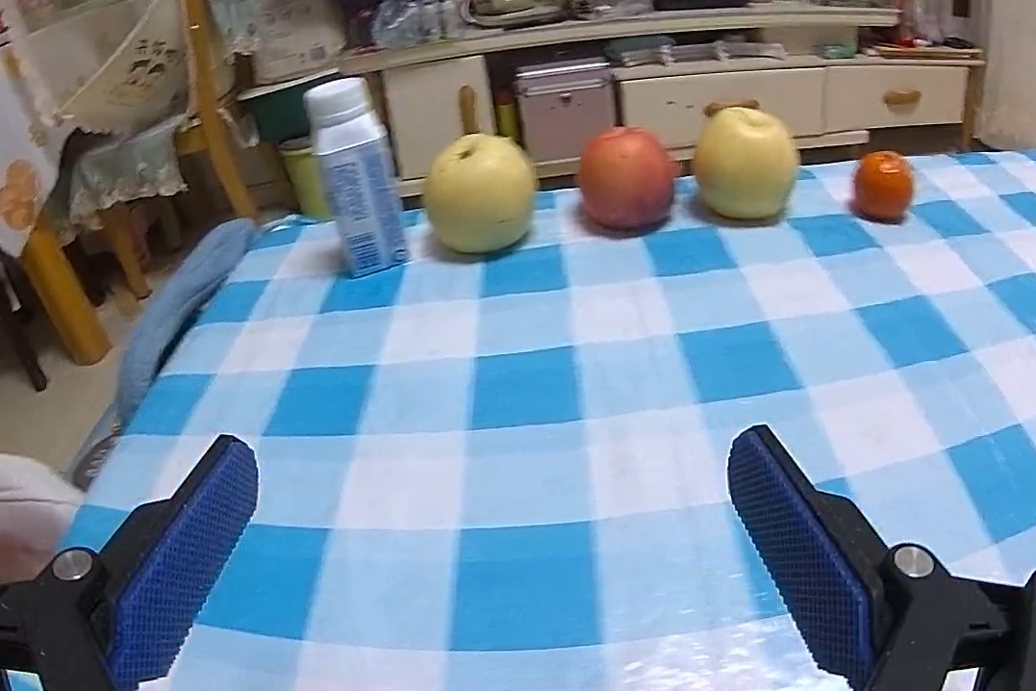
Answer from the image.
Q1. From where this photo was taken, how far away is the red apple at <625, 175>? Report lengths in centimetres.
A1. 38.9 cm from the camera.

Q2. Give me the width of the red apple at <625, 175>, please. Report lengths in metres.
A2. The red apple at <625, 175>: about 0.069 m.

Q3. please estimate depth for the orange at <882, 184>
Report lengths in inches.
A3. Maybe 14.0 in.

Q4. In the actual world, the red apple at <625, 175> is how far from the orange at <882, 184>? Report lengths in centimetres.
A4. About 19.5 cm apart.

